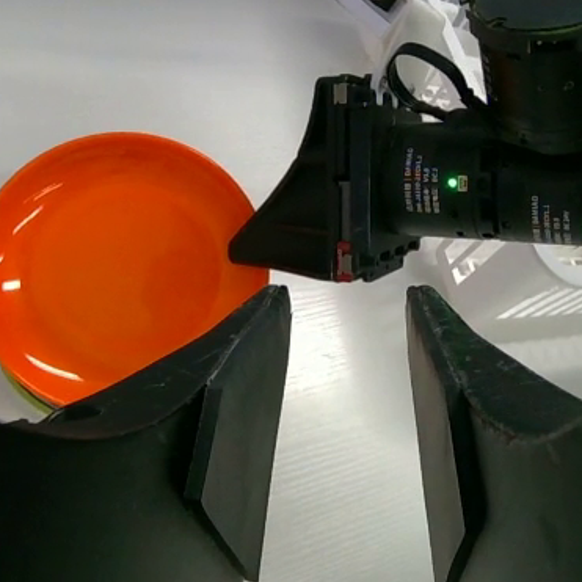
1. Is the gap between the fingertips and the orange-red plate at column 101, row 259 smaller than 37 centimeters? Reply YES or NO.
YES.
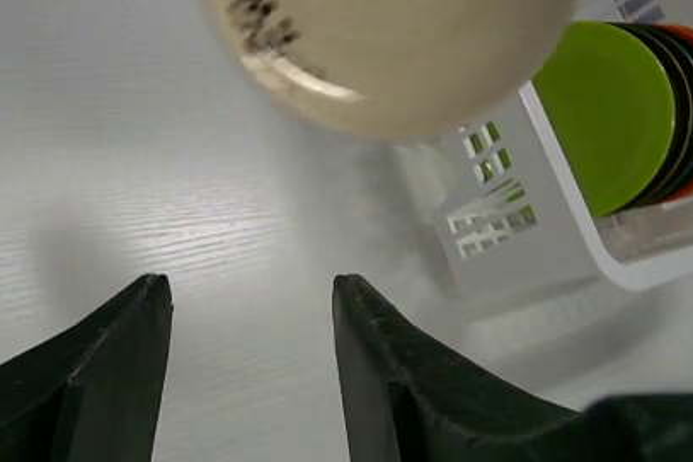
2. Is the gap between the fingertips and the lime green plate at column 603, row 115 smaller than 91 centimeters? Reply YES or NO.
YES.
